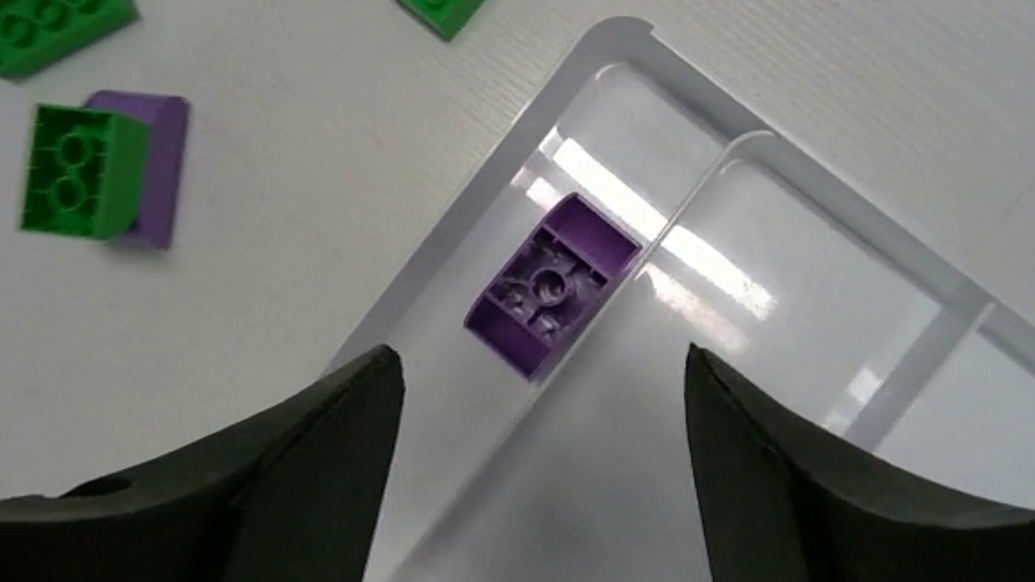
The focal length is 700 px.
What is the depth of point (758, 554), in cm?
9.4
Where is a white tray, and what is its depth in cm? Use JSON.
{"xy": [538, 564], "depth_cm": 27.3}
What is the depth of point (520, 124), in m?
0.248
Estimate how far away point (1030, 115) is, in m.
0.268
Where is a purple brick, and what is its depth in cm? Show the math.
Location: (538, 305)
Edges: (498, 352), (606, 220)
Apparent span = √((606 - 498)² + (352 - 220)²) = 171 px
True span ≈ 6.0 cm
Distance = focal length · true span / apparent span = 700 · 6.0 / 171 = 24.6 cm
